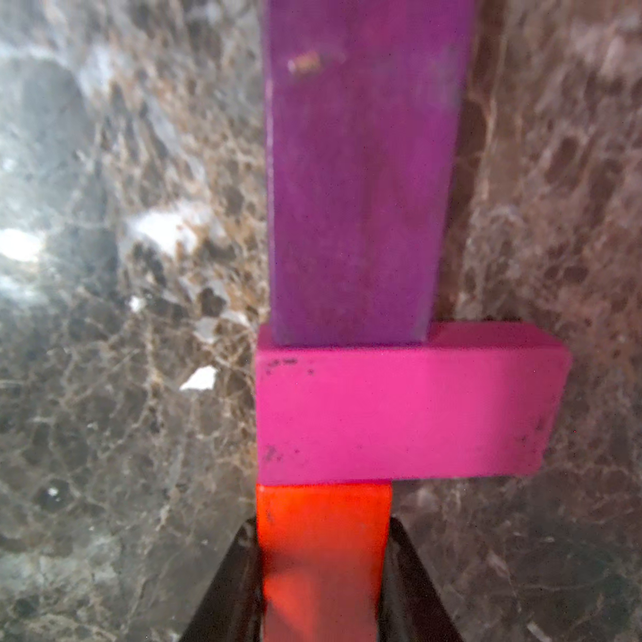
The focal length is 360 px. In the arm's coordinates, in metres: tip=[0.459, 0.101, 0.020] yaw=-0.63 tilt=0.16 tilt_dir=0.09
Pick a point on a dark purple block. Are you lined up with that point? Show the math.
Dark purple block: pixel (365, 61)
Spot straight below the gripper: (318, 535)
Gap right in the picture ≈ 0.004 m
Gap up in the picture ≈ 0.096 m
Picture right, in the arm's axes = (cos(yaw), sin(yaw)) = (cos(-0.63), sin(-0.63)) = (0.808, -0.589)
Picture up, in the arm's axes = (-sin(yaw), cos(yaw)) = (0.589, 0.808)
Move = gap right × picture right + gap up × picture up = 0.004 × (0.808, -0.589) + 0.096 × (0.589, 0.808) = (0.060, 0.075) m
Goal = tip + move = (0.459, 0.101) + (0.060, 0.075) = (0.519, 0.176) m
Length of the move = √(0.060² + 0.075²) = 0.096 m
Lined up (within 0.02 m)? 0.096 ≥ 0.02, so no
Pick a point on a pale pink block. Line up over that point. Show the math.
Pale pink block: pixel (446, 406)
Spot straight below the gripper: (318, 535)
Gap right in the picture ≈ 0.023 m
Gap up in the picture ≈ 0.043 m
Picture right, in the arm's axes = (cos(yaw), sin(yaw)) = (cos(-0.63), sin(-0.63)) = (0.808, -0.589)
Picture up, in the arm's axes = (-sin(yaw), cos(yaw)) = (0.589, 0.808)
Move = gap right × picture right + gap up × picture up = 0.023 × (0.808, -0.589) + 0.043 × (0.589, 0.808) = (0.044, 0.021) m
Goal = tip + move = (0.459, 0.101) + (0.044, 0.021) = (0.503, 0.122) m
Length of the move = √(0.044² + 0.021²) = 0.049 m
Lined up before moving (within 0.02 m)? 0.049 ≥ 0.02, so no
